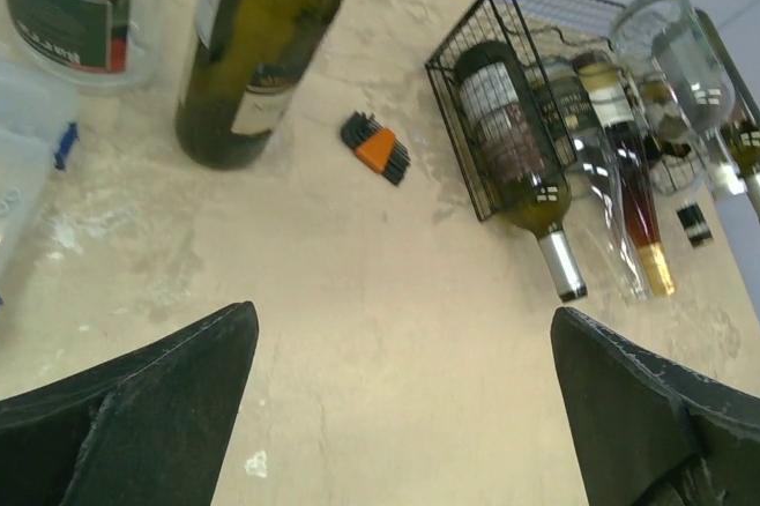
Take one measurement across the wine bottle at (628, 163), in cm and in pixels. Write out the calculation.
Actual span ≈ 31.9 cm
Edges: (592, 52), (670, 293)
Apparent span = sqrt((670 - 592)^2 + (293 - 52)^2) = 253 px
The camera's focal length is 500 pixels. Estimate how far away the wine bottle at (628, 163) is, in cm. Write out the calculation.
Distance = focal length * actual span / apparent span = 500 * 31.9 / 253 = 63.0 cm
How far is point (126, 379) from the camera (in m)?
0.085
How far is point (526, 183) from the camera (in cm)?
50.0
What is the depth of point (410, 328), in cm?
45.1
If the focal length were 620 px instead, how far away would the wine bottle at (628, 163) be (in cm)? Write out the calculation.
Distance = focal length * actual span / apparent span = 620 * 31.9 / 253 = 78.2 cm
